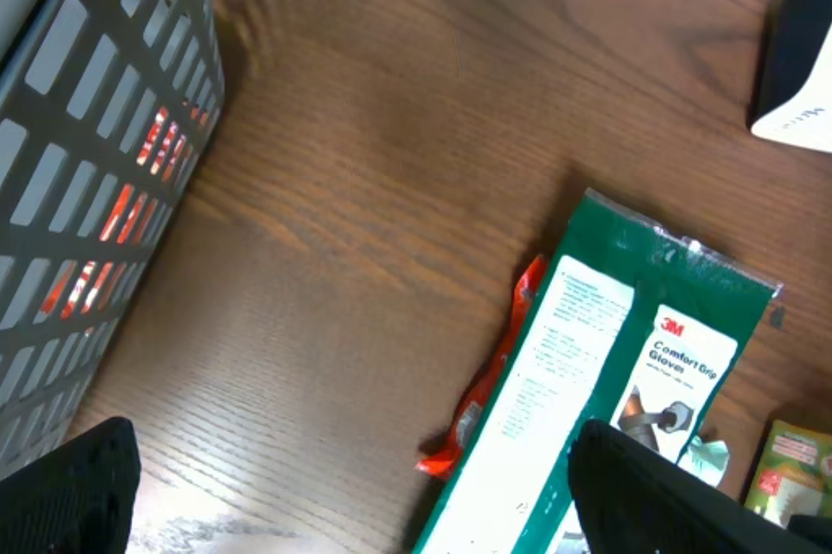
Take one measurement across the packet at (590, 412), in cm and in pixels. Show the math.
Actual size: about 12.3 cm
Edge pixels: (506, 371), (679, 455)
Size in the image = sqrt((679 - 506)^2 + (455 - 371)^2) = 192 px
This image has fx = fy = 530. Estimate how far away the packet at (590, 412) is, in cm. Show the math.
Depth = focal length * actual size / size in the image = 530 * 12.3 / 192 = 34.0 cm
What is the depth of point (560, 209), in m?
0.381
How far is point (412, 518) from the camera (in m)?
0.364
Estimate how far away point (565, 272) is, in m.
0.328
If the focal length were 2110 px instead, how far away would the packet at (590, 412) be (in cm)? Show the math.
Depth = focal length * actual size / size in the image = 2110 * 12.3 / 192 = 135.2 cm
